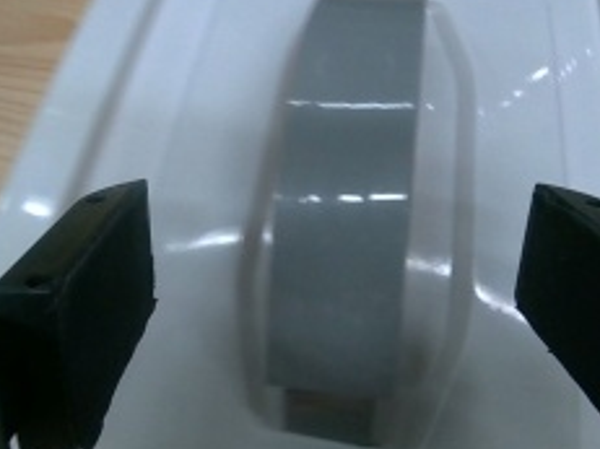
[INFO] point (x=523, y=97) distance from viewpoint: 0.167 meters.
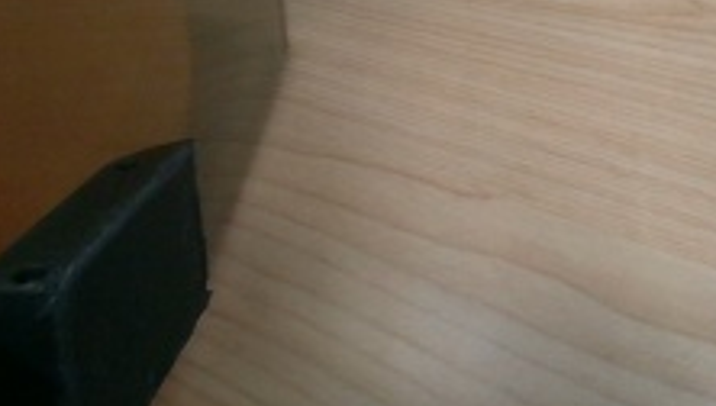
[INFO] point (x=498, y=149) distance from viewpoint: 0.182 meters.
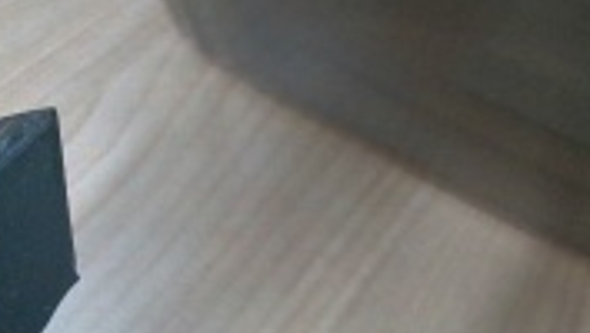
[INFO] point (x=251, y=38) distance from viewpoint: 0.173 meters.
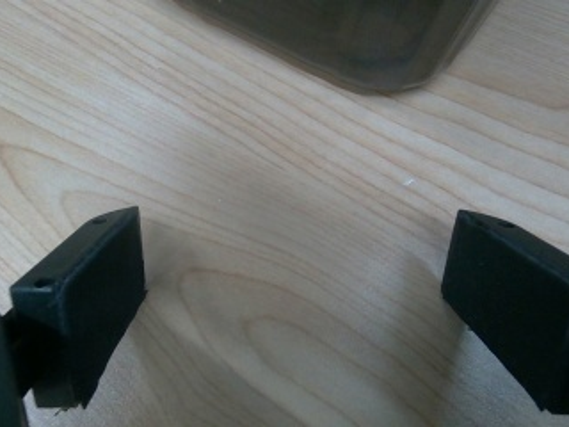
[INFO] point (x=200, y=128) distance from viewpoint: 0.125 meters.
